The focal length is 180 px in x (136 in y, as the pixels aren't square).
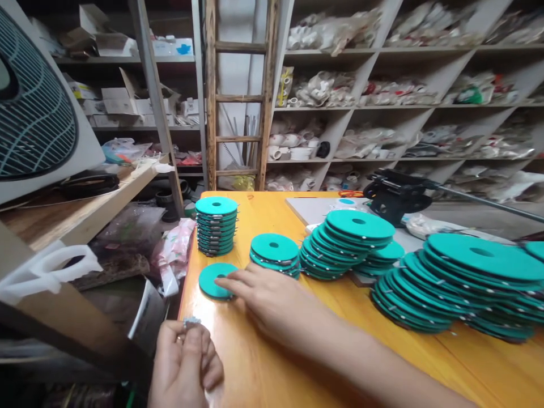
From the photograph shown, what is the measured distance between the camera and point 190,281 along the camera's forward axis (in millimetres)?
300

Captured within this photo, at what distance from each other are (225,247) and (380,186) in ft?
1.480

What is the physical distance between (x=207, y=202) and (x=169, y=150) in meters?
0.235

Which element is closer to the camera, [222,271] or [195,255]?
[222,271]

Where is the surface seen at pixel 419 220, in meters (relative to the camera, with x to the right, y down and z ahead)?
(0.358, 0.055, 0.608)

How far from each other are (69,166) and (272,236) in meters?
0.369

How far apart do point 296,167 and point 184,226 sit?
143.7 centimetres

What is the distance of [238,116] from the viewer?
1271 millimetres

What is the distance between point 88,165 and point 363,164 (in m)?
2.179

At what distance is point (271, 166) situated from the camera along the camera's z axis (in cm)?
180.4

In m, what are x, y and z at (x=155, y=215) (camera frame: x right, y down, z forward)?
(-0.390, 0.052, 0.536)

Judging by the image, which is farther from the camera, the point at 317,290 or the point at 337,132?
the point at 337,132

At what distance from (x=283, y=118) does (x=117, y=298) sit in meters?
1.519

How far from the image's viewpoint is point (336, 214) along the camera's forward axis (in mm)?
319

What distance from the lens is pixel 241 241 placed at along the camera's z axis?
1.393 feet

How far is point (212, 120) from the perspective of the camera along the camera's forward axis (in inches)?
38.42

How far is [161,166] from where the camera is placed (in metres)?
0.308

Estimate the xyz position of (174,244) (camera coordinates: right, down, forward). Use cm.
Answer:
(-22.5, 12.9, 38.4)

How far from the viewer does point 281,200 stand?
0.678 meters

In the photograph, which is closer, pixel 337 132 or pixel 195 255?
pixel 195 255

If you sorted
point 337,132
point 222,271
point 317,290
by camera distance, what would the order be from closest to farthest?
point 222,271 → point 317,290 → point 337,132

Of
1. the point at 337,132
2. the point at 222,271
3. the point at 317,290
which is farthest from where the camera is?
the point at 337,132

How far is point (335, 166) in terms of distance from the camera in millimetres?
1960
